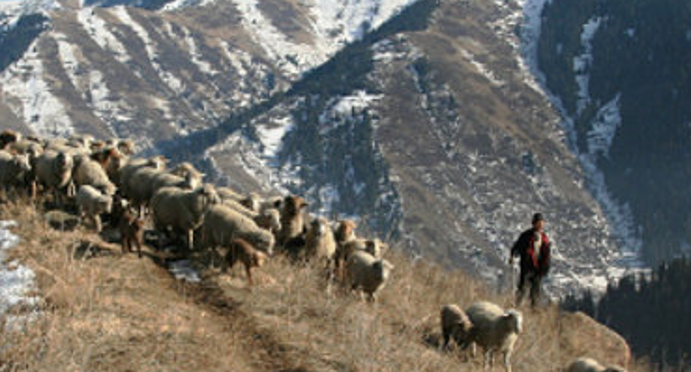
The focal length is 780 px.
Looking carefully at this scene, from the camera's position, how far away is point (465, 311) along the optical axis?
17185 mm

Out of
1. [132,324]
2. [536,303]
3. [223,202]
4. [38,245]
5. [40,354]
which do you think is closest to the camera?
[40,354]

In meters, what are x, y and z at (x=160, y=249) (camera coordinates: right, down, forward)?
(-3.76, 1.29, 15.76)

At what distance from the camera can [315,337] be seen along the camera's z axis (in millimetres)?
12242

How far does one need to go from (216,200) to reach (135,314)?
5.21m

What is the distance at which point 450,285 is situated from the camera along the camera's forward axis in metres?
21.4

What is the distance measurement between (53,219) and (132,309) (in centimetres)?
516

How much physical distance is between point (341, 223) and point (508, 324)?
19.7 feet

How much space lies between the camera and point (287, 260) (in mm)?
16639

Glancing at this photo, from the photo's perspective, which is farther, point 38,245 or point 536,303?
point 536,303

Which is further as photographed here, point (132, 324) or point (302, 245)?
point (302, 245)

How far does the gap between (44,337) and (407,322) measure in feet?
27.9

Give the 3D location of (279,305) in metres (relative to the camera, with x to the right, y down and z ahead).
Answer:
(-1.13, 2.07, 13.39)

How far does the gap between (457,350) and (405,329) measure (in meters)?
1.20

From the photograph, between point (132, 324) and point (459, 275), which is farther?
point (459, 275)

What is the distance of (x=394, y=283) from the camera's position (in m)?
19.1

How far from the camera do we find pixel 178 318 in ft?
37.8

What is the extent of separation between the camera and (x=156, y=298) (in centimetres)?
1241

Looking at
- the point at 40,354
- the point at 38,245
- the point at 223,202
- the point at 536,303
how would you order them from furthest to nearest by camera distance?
the point at 536,303, the point at 223,202, the point at 38,245, the point at 40,354

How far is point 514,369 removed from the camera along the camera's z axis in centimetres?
1479

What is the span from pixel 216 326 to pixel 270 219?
222 inches

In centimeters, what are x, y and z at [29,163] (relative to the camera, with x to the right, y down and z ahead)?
(-731, -52, 1795)

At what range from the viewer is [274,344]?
11.6 meters
